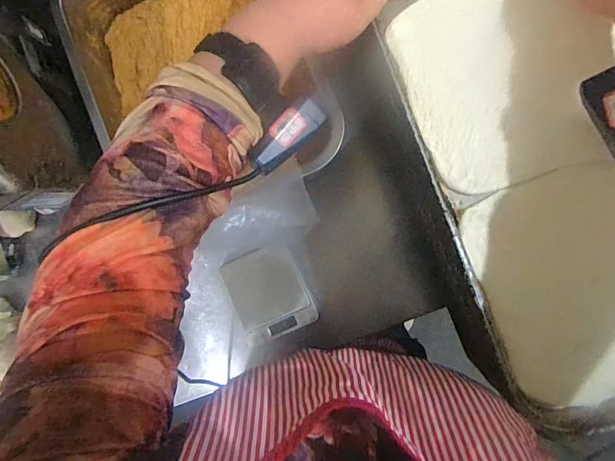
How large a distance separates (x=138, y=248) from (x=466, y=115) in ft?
1.004

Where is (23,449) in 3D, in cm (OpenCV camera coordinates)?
(-13.3, 10.2, 18.5)

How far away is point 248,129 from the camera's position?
29.0cm

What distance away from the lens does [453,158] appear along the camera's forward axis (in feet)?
1.207

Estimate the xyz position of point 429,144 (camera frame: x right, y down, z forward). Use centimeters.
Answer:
(11.4, -8.0, 37.0)

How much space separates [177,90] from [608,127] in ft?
1.036

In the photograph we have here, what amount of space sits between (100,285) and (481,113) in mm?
343

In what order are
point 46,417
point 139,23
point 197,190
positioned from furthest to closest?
point 139,23, point 197,190, point 46,417

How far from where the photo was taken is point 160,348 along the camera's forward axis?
0.804ft

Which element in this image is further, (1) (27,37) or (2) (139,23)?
(2) (139,23)

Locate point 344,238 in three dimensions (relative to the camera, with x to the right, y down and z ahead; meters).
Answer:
(0.055, 0.012, 0.594)

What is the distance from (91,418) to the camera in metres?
0.202

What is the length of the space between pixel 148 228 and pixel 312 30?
196 millimetres

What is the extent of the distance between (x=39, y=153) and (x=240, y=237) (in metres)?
0.260

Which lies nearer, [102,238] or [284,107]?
[102,238]

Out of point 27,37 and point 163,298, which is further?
point 27,37

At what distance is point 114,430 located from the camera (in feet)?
0.677

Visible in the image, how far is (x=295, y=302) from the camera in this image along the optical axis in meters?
0.562

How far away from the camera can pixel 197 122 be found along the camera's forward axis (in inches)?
10.64

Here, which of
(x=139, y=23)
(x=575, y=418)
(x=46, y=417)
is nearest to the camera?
(x=46, y=417)

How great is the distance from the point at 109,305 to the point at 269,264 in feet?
1.125

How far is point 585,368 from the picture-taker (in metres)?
0.350

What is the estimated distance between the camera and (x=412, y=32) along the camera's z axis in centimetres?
37.7
